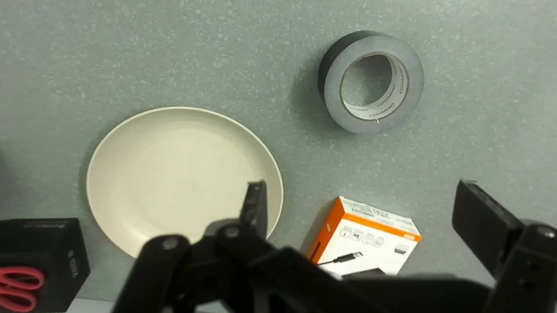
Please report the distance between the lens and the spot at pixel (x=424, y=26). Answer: 42.3 cm
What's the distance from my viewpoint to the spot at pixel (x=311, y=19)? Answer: 41.6 cm
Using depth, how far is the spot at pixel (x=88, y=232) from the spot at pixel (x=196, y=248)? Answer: 49.2 cm
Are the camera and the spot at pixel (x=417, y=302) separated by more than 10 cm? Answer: nope
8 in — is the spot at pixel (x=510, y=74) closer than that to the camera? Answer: nope
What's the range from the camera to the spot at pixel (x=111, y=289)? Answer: 58.3 cm
